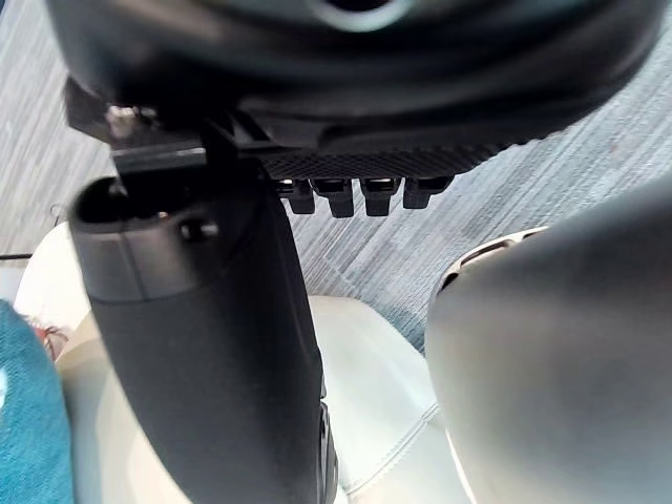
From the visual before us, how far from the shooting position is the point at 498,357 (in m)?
0.121

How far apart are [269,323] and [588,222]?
104 mm

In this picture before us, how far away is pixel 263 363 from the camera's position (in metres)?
0.061

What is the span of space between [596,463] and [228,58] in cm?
11.4

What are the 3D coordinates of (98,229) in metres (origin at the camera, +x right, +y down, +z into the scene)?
(-0.036, -0.004, 0.047)

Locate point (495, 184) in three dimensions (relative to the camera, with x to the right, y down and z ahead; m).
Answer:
(0.301, -0.142, 0.625)

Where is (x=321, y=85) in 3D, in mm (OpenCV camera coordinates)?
(-3, -25, 47)

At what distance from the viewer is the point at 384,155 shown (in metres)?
0.067

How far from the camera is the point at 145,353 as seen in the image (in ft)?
0.175

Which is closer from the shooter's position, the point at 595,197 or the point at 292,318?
the point at 292,318

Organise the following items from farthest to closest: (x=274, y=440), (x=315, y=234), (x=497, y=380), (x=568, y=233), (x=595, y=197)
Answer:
(x=315, y=234), (x=595, y=197), (x=497, y=380), (x=568, y=233), (x=274, y=440)

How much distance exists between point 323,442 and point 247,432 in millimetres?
37

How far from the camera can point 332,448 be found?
0.115 m

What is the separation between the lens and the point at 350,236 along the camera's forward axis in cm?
74.9

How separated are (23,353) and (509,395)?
291 millimetres

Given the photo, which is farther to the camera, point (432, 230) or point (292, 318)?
point (432, 230)

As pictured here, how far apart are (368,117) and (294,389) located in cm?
5.8

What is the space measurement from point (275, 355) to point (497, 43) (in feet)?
0.209

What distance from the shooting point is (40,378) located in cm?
21.1

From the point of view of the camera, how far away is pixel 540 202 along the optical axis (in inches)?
23.13

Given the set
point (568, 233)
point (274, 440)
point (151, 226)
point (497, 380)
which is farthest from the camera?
point (497, 380)

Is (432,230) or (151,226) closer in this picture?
(151,226)

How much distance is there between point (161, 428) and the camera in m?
0.062
